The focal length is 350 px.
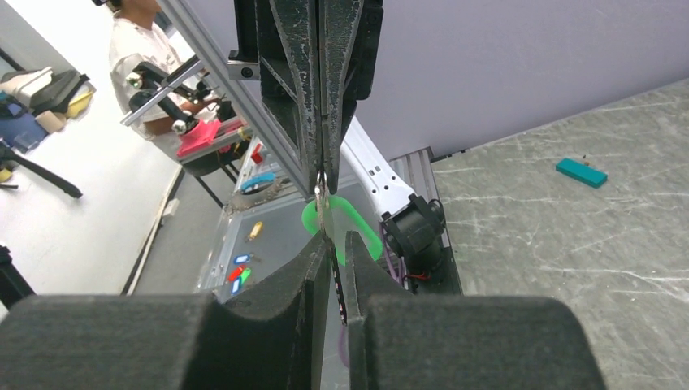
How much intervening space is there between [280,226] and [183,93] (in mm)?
697

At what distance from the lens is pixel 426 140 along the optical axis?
791mm

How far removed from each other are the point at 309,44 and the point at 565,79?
720 millimetres

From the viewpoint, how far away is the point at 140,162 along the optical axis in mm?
2834

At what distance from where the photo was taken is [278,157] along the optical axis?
789 mm

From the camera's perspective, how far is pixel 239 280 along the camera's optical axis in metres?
0.764

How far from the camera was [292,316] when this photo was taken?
2.50 inches

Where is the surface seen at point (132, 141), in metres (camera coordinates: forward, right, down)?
(2.818, -1.763, -0.416)

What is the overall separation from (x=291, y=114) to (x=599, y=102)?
0.779 m

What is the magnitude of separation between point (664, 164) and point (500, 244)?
0.284m

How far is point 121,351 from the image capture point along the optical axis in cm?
3.0

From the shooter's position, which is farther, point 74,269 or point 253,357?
point 74,269

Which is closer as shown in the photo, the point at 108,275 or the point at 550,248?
the point at 550,248

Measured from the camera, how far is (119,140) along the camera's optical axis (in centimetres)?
270.2

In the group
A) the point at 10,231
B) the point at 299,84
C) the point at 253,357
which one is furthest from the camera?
the point at 10,231

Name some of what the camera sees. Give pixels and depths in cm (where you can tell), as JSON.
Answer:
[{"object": "teal key", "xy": [581, 172], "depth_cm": 59.1}, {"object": "bright green key", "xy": [351, 222]}, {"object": "small metal keyring", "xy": [320, 185]}]

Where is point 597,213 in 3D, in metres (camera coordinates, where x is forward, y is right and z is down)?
(0.543, 0.384, 0.031)

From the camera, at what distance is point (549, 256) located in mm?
528
